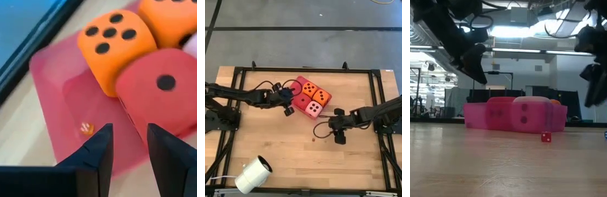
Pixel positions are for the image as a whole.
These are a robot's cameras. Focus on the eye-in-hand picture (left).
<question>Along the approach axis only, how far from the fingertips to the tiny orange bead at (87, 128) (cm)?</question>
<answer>12.4 cm ahead.</answer>
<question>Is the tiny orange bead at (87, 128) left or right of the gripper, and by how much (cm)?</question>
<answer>I'd say 4.5 cm left.</answer>
